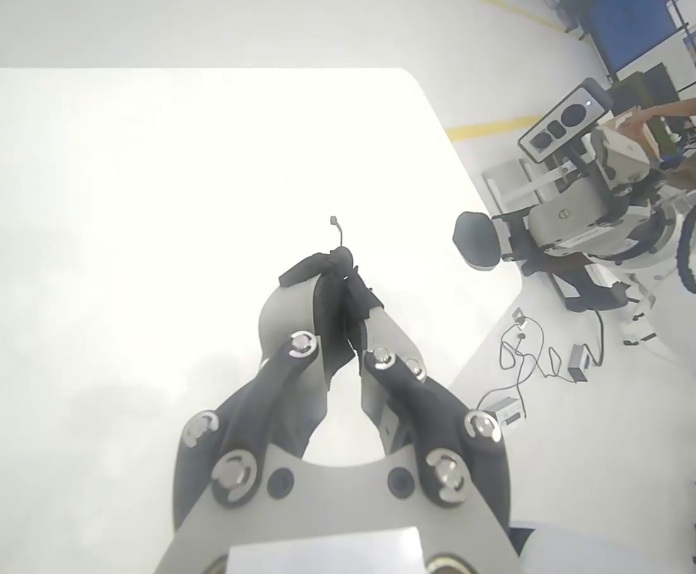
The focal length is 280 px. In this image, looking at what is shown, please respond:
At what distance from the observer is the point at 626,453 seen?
2.135 m

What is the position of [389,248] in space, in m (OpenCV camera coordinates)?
(0.073, -0.067, 0.484)

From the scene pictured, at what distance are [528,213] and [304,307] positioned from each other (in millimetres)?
256

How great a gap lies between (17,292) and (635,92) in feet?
12.005

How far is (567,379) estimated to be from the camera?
1969 mm

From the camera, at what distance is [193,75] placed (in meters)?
0.371

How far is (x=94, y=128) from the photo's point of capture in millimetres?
296

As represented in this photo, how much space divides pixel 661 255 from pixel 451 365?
0.311 metres

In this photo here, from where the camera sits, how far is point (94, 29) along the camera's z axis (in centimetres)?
93.8

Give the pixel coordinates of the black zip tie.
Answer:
[334, 219]

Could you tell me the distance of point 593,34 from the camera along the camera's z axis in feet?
14.926

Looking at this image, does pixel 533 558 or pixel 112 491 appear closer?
pixel 112 491

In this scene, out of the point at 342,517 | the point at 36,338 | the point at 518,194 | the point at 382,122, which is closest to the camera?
the point at 342,517

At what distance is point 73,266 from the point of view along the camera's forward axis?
26.2 cm

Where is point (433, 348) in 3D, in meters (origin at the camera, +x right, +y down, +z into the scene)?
(0.147, 0.105, 0.482)

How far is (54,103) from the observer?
283mm

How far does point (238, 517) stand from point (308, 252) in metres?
0.357
